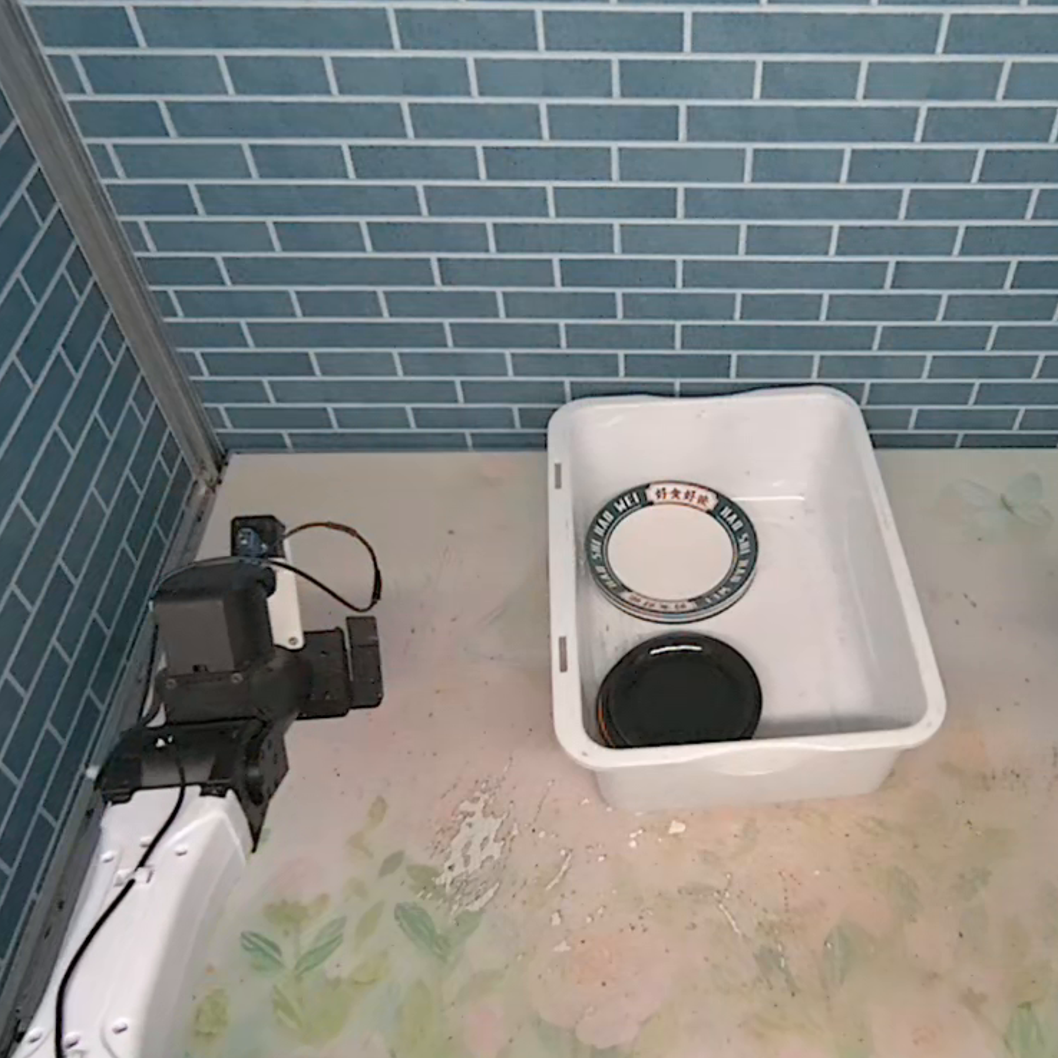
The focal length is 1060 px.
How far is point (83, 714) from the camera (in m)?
1.025
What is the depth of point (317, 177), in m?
0.999
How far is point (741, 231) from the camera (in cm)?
104.0
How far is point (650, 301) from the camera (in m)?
1.103
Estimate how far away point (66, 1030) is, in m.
0.437
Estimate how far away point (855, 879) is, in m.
0.917
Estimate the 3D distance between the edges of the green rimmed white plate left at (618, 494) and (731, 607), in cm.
18.7
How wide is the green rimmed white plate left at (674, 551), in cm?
18.6
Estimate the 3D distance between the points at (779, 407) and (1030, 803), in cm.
46.2
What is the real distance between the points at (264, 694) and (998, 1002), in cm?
61.5
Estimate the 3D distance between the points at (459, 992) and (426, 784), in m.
0.193
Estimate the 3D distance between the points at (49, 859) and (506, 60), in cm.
82.6
